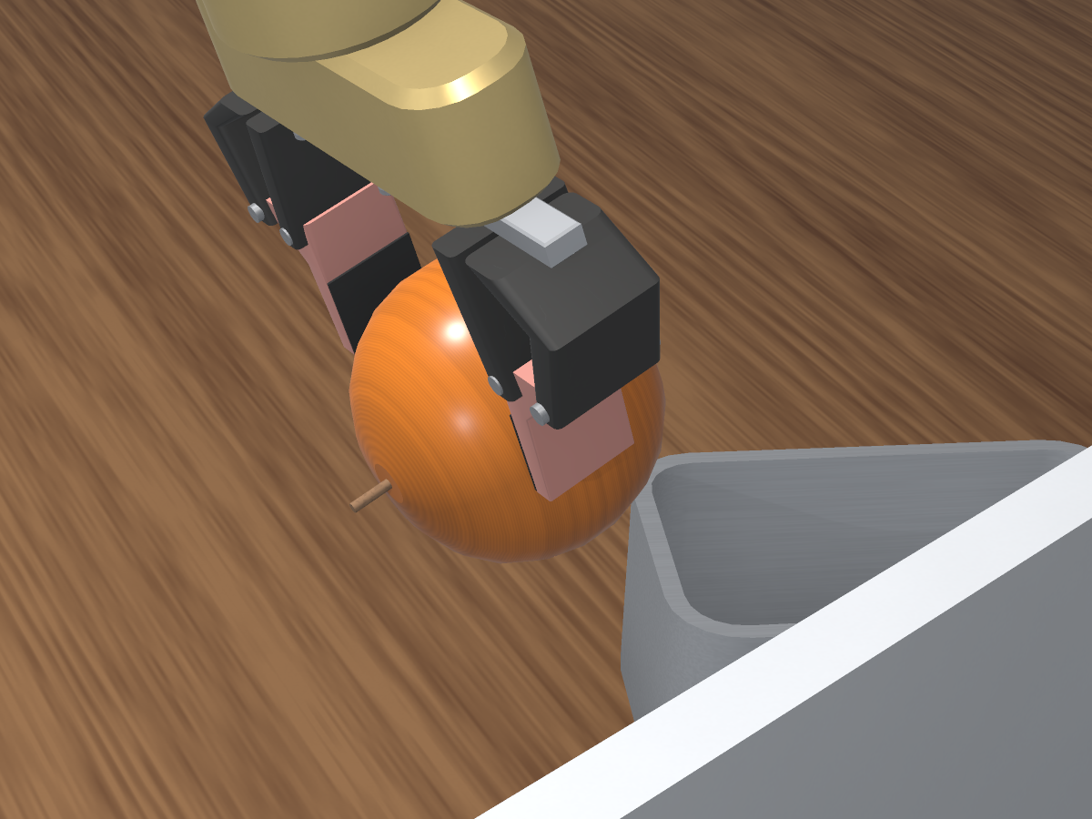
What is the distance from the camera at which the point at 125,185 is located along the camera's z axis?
3.256 feet

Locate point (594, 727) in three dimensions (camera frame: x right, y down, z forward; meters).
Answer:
(0.014, 0.093, 0.693)

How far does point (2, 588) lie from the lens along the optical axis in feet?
2.433

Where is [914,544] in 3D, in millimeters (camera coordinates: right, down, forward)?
(113, 41, 727)

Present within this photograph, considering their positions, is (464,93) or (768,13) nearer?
(464,93)

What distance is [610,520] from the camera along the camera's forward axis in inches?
21.14

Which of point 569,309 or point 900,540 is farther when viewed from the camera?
point 900,540

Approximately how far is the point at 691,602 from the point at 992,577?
1.152 feet

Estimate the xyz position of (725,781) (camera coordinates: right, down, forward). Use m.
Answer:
(0.026, 0.053, 0.341)

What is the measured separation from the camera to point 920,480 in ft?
2.345

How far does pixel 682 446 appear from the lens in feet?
2.725

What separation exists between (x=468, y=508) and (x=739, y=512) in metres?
0.206

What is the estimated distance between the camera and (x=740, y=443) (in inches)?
32.82

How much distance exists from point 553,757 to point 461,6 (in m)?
0.285

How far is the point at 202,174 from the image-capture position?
100.5cm

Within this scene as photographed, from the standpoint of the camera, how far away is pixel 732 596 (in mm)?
728

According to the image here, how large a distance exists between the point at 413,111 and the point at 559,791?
0.158 m

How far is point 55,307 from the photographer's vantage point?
0.899 m

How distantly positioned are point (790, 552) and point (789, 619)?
0.082 ft

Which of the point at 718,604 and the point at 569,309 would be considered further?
the point at 718,604

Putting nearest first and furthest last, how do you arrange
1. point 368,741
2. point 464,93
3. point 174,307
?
point 464,93 → point 368,741 → point 174,307

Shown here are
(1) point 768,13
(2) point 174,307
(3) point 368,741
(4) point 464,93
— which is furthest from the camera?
(1) point 768,13

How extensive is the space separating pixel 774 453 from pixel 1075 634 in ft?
0.986
